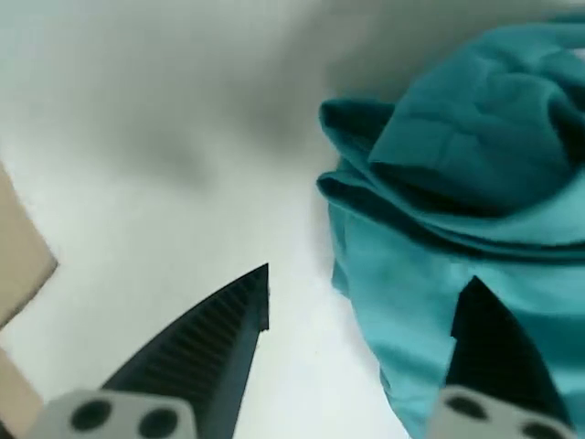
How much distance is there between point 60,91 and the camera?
0.126m

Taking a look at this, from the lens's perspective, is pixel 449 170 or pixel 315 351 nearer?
pixel 449 170

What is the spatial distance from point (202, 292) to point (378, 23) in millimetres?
114

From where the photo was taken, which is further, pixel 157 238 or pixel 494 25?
pixel 157 238

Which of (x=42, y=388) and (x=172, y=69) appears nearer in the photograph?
(x=172, y=69)

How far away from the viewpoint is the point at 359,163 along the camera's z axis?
4.87 inches

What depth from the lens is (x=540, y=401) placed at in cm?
7.7

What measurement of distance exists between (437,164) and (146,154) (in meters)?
0.092

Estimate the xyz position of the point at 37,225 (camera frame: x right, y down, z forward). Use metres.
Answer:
(-0.097, 0.002, 0.152)

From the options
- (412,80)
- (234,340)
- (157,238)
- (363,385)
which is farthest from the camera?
(363,385)

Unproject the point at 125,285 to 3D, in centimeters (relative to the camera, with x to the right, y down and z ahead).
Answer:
(-6.9, 2.6, 16.3)

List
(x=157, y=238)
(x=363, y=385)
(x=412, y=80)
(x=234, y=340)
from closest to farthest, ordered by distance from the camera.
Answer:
(x=234, y=340), (x=412, y=80), (x=157, y=238), (x=363, y=385)

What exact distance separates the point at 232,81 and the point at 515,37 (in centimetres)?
7.8

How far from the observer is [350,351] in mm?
177

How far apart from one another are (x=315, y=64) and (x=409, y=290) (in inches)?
3.10

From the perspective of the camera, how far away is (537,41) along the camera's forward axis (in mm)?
109

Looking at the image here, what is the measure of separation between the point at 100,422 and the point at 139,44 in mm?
98

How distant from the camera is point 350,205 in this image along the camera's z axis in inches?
5.08

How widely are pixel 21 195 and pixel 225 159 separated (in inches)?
2.97

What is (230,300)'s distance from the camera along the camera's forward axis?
0.115m

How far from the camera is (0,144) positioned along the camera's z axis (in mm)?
136

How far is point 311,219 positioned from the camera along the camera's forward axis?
0.147 metres

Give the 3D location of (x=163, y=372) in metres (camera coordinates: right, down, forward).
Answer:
(-0.029, 0.032, 0.086)
